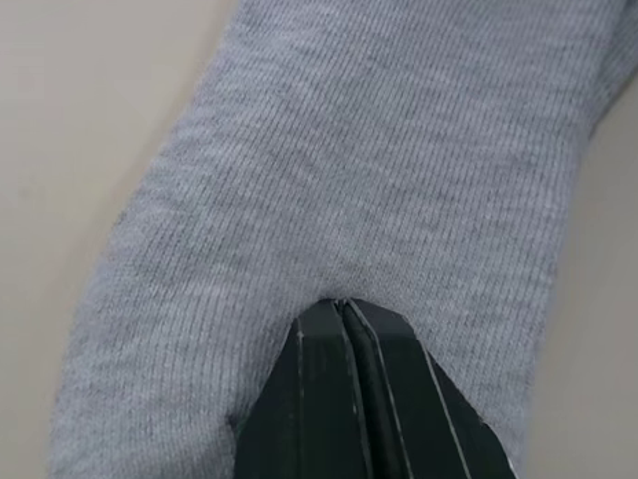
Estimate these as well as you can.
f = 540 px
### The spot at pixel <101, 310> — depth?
Looks like 8.3 cm.

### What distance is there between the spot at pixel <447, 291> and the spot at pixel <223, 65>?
Close to 5.8 cm.

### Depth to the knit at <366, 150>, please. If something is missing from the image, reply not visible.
That's 10.0 cm.

